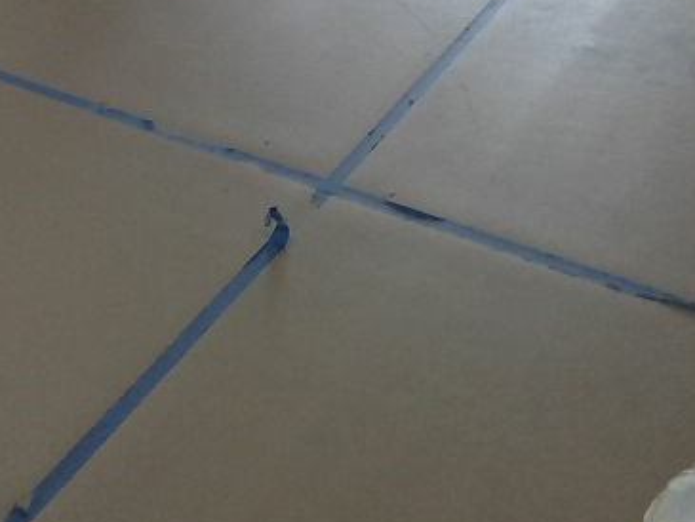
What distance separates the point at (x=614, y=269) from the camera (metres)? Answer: 0.494
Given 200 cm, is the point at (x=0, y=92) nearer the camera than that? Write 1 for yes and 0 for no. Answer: 1
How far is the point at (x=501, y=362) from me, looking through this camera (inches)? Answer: 17.3
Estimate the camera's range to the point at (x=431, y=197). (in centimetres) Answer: 54.2
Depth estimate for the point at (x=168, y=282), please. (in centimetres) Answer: 48.3
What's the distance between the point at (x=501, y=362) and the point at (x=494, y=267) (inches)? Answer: 2.8
